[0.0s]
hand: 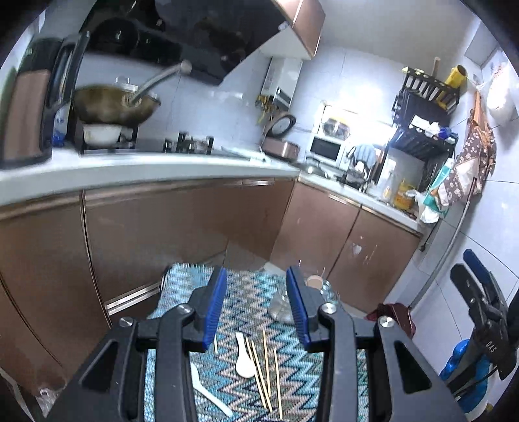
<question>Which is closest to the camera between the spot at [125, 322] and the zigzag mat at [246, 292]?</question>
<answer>The spot at [125, 322], it seems.</answer>
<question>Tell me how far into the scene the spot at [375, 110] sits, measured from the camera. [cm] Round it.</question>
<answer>It's about 134 centimeters away.</answer>
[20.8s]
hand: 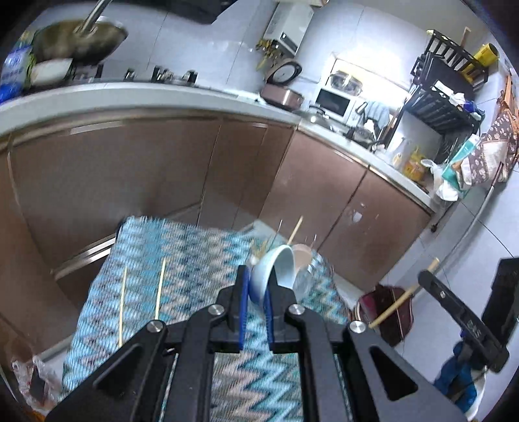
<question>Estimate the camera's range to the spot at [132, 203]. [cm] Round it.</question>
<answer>Roughly 44 centimeters from the viewpoint.</answer>
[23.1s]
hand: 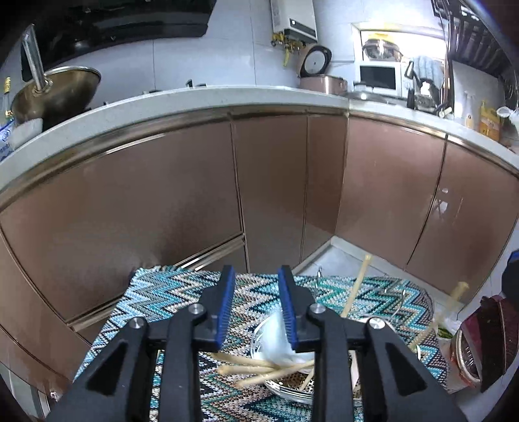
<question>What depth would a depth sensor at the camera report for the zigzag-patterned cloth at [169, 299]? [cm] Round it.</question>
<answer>It's roughly 32 centimeters from the lens.</answer>
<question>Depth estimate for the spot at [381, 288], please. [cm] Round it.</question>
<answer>I'd say 30 centimeters.</answer>
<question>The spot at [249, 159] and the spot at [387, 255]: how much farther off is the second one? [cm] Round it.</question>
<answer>The spot at [387, 255] is farther by 33 centimeters.</answer>
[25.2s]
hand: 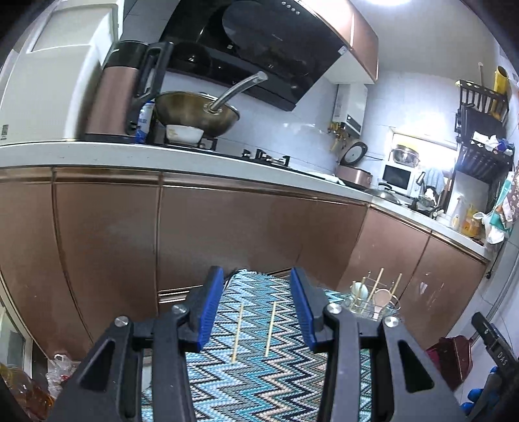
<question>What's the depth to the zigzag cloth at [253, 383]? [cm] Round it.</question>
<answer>Roughly 27 centimeters from the viewpoint.</answer>
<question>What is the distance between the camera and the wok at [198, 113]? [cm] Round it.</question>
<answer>The wok at [198, 113] sits about 53 centimeters away.</answer>
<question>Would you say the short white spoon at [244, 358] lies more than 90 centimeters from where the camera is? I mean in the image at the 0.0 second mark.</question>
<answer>No.</answer>
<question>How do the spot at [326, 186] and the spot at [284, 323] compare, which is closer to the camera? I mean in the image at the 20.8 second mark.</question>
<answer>I'd say the spot at [284, 323].</answer>
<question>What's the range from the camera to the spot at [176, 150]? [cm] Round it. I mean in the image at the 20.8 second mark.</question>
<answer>About 47 centimeters.</answer>
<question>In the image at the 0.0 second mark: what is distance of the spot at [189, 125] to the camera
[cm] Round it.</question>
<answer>Around 103 centimeters.</answer>
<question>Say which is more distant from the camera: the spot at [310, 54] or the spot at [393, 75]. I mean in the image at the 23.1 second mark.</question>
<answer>It's the spot at [310, 54].</answer>
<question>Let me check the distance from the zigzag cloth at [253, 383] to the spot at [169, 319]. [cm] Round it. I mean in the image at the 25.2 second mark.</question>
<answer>Roughly 32 centimeters.</answer>
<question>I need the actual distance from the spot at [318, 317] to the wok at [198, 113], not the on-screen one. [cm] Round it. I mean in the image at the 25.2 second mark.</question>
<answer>The distance is about 61 centimeters.</answer>
